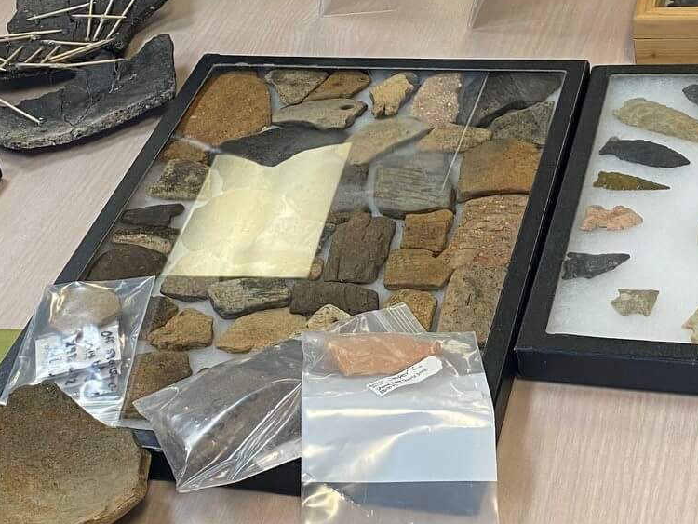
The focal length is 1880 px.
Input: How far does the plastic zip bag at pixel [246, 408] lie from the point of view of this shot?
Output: 103.3 centimeters.
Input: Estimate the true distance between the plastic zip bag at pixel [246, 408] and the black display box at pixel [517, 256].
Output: 17.9 centimeters.
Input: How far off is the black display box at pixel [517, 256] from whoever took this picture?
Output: 107.6 centimeters.
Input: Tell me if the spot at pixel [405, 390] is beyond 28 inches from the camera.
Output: Yes.
